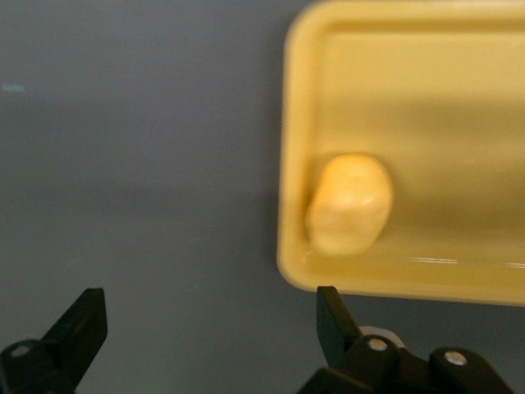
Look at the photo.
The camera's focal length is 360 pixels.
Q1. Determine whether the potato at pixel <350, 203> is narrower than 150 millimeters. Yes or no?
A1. Yes

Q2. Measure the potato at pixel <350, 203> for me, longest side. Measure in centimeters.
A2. 9.6 centimeters

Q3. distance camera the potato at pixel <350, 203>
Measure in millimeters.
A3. 298 millimeters

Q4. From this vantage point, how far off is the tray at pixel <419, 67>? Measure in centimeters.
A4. 29.9 centimeters

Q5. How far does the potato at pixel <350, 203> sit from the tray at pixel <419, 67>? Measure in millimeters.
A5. 127 millimeters

